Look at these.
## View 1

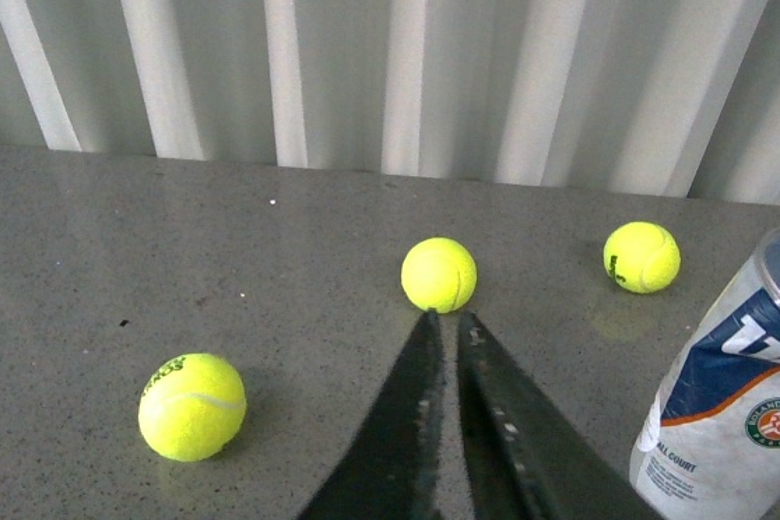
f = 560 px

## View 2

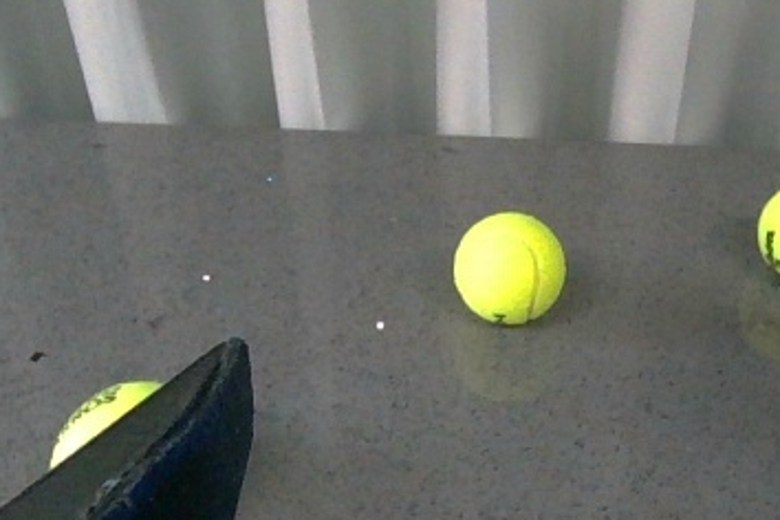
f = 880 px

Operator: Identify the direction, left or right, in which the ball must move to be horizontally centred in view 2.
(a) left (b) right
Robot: a
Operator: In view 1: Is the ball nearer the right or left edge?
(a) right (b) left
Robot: b
